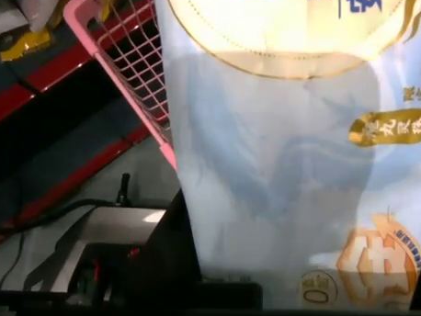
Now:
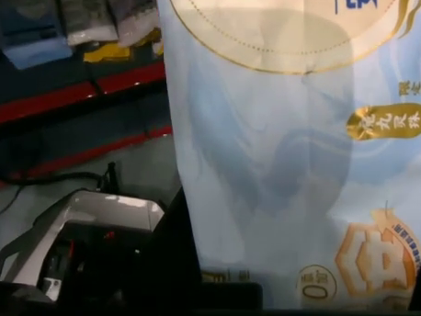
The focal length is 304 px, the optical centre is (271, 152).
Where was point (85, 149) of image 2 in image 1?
[69, 176]
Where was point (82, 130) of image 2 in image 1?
[59, 158]
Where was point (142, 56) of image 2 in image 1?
[63, 36]
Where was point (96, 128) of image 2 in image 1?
[73, 150]
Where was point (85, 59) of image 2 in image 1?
[3, 59]
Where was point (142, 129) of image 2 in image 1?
[119, 135]
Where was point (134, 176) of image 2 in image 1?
[131, 189]
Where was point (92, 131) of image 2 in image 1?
[70, 155]
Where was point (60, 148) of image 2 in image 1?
[44, 183]
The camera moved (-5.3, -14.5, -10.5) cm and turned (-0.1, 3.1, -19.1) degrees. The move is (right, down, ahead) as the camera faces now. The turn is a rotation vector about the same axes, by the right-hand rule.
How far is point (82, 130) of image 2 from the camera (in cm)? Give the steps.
Match in image 1: (59, 158)
Lens distortion: small
Corrected for the turn = (59, 158) rotated by (0.1, -3.1, 19.1) degrees = (44, 82)
Parallax in y = 82 - 130 = -48 px
Pixels from centre = 82 - 152 = -70 px
Depth = (focal length · move down - pixels from centre · move ahead) / parallax = (304 · (-14.5) - (-70) · (-10.5)) / (-48) = (-4408 - 735) / (-48) = -5143 / (-48) = 107.1 cm
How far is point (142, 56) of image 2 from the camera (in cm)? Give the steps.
Match in image 1: (63, 36)
Lens distortion: small
Corrected for the turn = (63, 36) rotated by (0.1, -3.1, 19.1) degrees = (90, -35)
Parallax in y = -35 - 56 = -91 px
Pixels from centre = -35 - 152 = -187 px
Depth = (focal length · move down - pixels from centre · move ahead) / parallax = (304 · (-14.5) - (-187) · (-10.5)) / (-91) = (-4408 - 1963.5) / (-91) = -6371.5 / (-91) = 70.0 cm
